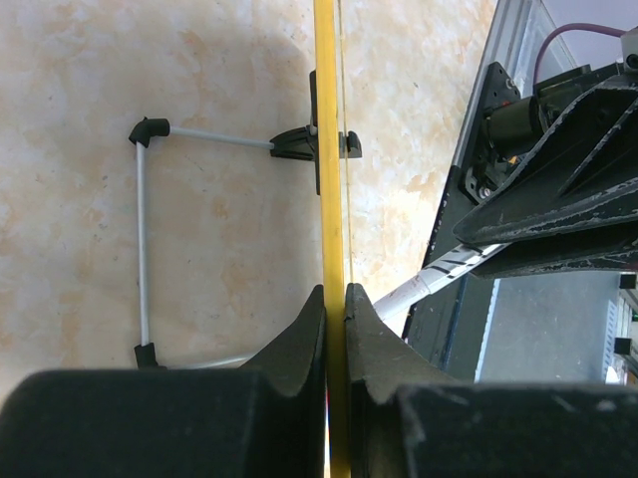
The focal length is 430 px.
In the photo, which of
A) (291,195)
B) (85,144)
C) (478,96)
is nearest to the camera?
(85,144)

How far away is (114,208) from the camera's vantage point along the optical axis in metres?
0.255

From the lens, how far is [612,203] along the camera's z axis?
12.8cm

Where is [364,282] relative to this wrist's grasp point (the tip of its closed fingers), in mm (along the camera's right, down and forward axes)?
(33, 19, 226)

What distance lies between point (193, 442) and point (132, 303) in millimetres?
248

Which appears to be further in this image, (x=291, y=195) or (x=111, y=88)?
(x=291, y=195)

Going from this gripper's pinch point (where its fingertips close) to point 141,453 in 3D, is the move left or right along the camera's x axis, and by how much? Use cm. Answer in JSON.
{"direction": "left", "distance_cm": 2.0}

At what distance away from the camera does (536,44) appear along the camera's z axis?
2.094ft

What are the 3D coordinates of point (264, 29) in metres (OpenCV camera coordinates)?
(-0.041, -0.161, 0.332)

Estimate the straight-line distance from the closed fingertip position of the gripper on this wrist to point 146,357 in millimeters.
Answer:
160

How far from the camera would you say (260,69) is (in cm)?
32.7

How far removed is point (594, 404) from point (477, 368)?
0.471 meters

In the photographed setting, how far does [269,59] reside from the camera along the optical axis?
0.333 metres

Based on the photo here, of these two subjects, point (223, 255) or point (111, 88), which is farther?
point (223, 255)

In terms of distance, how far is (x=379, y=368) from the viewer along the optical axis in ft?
0.257

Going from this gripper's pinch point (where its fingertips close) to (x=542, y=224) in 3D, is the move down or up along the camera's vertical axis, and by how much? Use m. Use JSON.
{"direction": "up", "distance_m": 0.024}

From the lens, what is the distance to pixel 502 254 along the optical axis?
15.7cm

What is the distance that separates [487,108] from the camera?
51.4 cm

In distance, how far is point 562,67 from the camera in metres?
0.688

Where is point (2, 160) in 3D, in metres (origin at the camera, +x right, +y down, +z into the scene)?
(-0.161, -0.040, 0.225)

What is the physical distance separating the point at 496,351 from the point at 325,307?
441mm

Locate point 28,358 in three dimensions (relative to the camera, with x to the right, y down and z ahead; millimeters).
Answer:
(-147, 61, 224)

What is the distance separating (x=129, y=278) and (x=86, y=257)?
0.026m

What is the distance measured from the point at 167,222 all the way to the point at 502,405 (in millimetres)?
266

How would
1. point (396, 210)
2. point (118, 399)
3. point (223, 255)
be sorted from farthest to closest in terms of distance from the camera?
point (396, 210)
point (223, 255)
point (118, 399)
